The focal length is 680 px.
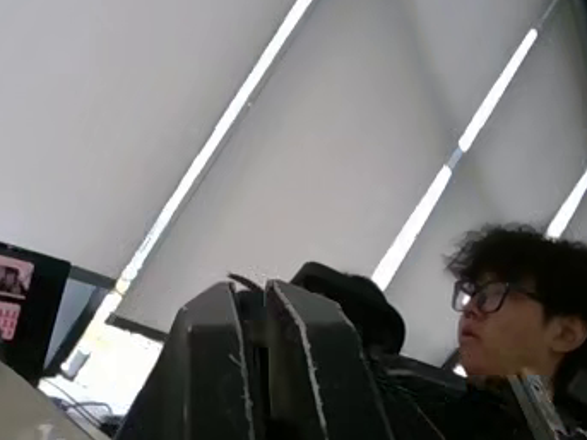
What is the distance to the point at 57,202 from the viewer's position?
122.0 cm

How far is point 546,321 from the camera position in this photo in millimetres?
948

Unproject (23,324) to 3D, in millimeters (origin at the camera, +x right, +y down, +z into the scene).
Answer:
(-450, 173, 1081)

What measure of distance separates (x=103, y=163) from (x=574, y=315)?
849 millimetres

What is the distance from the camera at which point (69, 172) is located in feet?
4.001

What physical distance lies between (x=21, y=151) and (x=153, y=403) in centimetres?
112.4

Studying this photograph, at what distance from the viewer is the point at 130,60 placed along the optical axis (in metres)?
1.251

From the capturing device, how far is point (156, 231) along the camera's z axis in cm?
153.0

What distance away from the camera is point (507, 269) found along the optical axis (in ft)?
3.179

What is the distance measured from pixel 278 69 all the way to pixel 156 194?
0.417 metres

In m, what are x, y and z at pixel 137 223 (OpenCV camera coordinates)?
(-0.342, 0.007, 1.472)

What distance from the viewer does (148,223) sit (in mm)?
1504

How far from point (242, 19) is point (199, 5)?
0.491ft

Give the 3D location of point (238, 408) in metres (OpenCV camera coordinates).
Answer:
(-0.005, 0.018, 0.064)

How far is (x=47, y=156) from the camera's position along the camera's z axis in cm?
115.4

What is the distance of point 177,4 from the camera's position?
1293 mm
